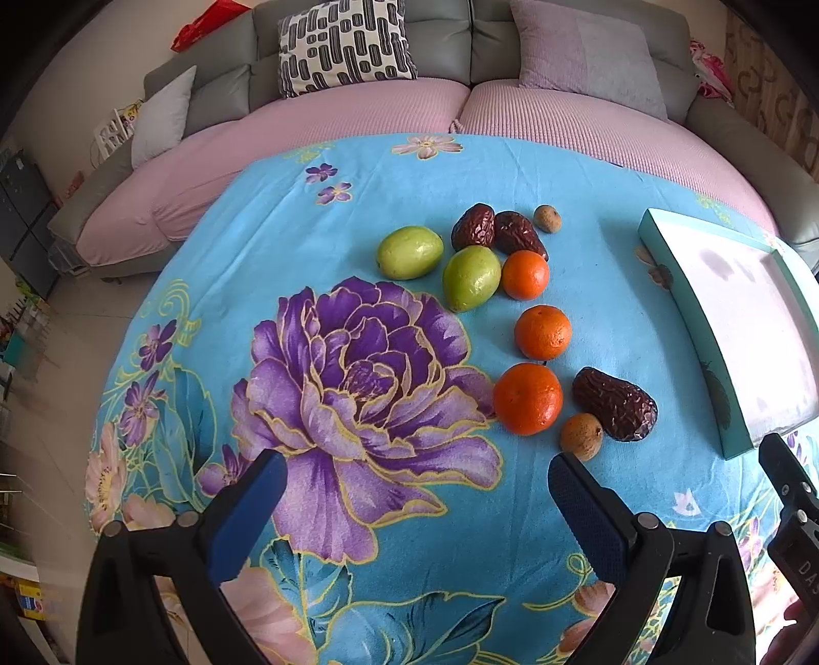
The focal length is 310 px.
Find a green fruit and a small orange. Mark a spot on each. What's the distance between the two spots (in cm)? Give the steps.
Green fruit: pixel (408, 252), depth ≈ 20.8 cm
Small orange: pixel (524, 275), depth ≈ 19.3 cm
Offset across the image ≈ 7.9 cm
Depth offset = 20.8 − 19.3 = 1.5 cm
Distance = √(offset across the image² + depth offset²) = √(7.9² + 1.5²) = 8.0 cm
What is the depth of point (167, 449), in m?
0.175
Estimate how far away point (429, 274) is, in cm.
23.0
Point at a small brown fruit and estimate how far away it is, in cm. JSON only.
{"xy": [581, 435], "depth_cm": 14.7}
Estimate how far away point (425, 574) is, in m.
0.134
